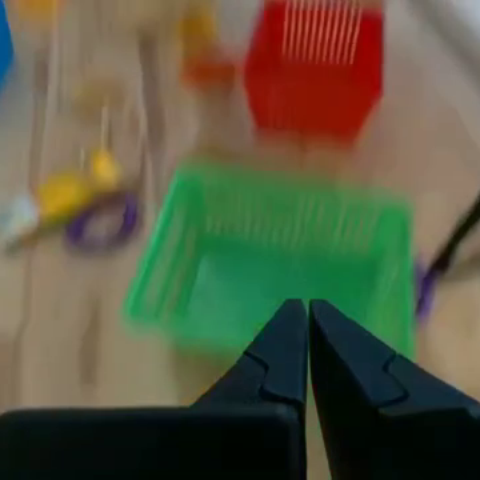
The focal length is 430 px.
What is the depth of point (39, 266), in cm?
30.2
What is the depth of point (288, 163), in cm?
36.0
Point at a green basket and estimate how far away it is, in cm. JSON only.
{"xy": [278, 260], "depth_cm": 30.6}
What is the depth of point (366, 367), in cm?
6.9
